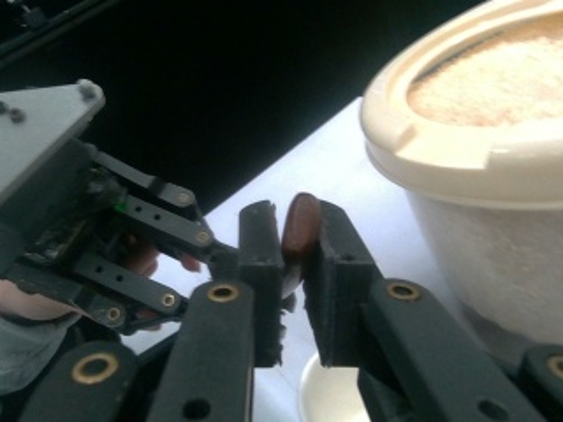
Input: Let me know the depth of the surface at (387, 123).
(A) 19 cm
(B) 41 cm
Output: (A) 19 cm
Input: Let me know the depth of the surface at (321, 220).
(A) 19 cm
(B) 9 cm
(C) 37 cm
Output: (B) 9 cm
Input: Let me know the depth of the surface at (263, 150).
(A) 135 cm
(B) 222 cm
Output: (A) 135 cm
Input: Let me know the depth of the surface at (301, 76).
(A) 87 cm
(B) 35 cm
(C) 136 cm
(D) 55 cm
Output: (C) 136 cm
Input: Let me know the depth of the surface at (18, 157).
(A) 13 cm
(B) 19 cm
Output: (A) 13 cm
